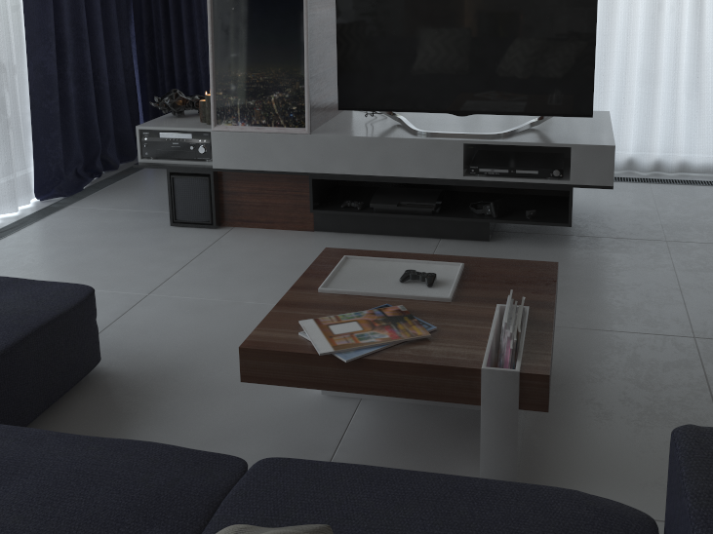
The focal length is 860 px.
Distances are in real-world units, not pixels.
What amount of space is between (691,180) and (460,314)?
3.15 meters

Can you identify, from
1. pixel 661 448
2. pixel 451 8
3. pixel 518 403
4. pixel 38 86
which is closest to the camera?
pixel 518 403

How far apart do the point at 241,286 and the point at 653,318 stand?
164 cm

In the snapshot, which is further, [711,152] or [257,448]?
[711,152]

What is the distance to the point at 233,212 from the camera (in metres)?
4.37

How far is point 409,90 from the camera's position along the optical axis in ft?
13.4

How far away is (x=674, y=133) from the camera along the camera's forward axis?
5.09m

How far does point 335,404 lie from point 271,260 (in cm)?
133

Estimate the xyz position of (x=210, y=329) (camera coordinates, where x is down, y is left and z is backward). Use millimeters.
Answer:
(224, 534, -3248)

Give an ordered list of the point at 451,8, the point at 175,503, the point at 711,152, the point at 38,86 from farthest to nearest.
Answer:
the point at 711,152
the point at 38,86
the point at 451,8
the point at 175,503

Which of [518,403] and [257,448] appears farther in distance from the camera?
[257,448]

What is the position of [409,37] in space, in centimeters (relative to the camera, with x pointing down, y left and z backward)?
(-109, -25, -399)

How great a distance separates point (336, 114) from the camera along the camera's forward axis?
4.54 m

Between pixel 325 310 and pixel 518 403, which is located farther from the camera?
pixel 325 310

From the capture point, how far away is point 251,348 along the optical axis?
7.56ft

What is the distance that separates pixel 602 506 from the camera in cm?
171

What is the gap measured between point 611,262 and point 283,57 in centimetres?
178

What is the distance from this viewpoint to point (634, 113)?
5.16 meters

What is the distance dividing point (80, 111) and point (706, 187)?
3.74 m

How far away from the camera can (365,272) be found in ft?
9.14

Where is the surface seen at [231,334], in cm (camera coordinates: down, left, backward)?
(24, 45, -320)

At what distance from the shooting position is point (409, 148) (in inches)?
156

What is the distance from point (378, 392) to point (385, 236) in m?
2.01
